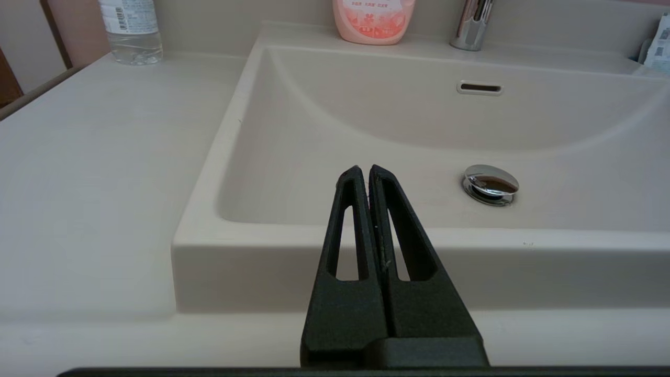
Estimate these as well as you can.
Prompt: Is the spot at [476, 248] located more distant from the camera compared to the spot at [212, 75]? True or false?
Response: False.

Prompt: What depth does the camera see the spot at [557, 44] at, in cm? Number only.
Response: 56.2

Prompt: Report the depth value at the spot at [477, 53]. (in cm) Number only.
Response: 50.5

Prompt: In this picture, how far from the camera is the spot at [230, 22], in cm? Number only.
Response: 51.5

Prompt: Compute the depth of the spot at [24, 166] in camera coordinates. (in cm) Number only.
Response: 28.9

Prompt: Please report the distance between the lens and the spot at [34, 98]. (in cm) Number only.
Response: 40.4

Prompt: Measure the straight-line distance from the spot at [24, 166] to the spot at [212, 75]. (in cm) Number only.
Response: 25.1

